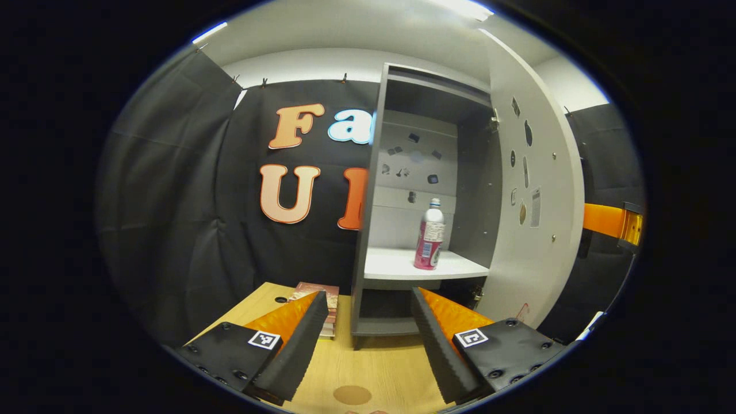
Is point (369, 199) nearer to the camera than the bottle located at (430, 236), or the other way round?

Point (369, 199), I think.

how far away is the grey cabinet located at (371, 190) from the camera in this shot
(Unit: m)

Looks like 0.368 m.

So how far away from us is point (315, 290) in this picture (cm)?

I'd say 60.0 cm.

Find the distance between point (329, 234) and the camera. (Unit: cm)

Approximately 80.0 cm.

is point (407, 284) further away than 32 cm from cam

yes

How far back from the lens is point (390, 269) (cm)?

About 39.7 cm.

